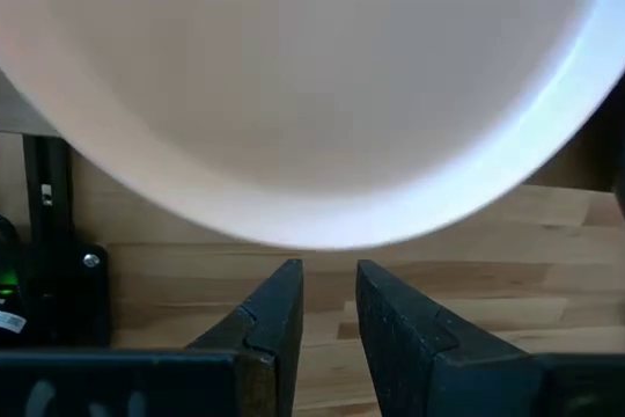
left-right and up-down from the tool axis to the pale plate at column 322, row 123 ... Left: 0.003 metres, up: 0.040 metres.
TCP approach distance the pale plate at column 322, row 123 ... 0.030 metres.
